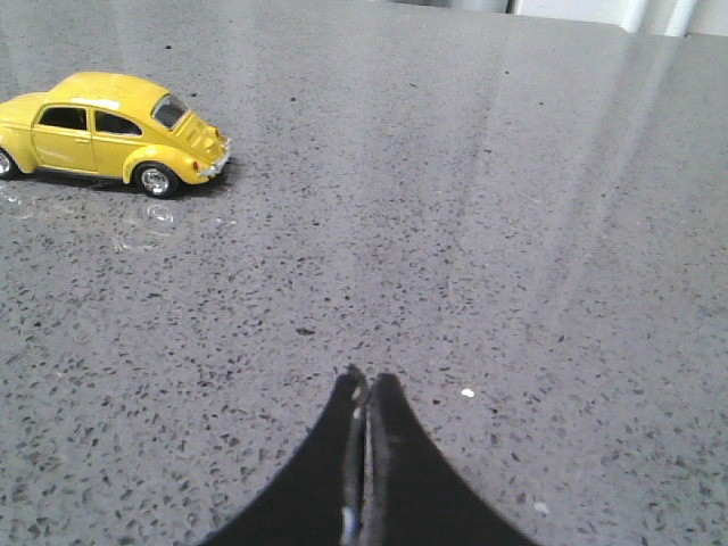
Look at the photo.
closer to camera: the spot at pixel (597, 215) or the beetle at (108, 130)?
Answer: the beetle at (108, 130)
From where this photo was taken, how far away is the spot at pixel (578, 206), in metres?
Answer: 0.276 m
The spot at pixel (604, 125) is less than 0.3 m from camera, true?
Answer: no
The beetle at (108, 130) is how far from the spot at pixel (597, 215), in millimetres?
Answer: 224 mm
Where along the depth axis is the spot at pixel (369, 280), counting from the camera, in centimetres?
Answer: 21.4 cm
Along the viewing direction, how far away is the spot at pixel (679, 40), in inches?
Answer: 22.3 in
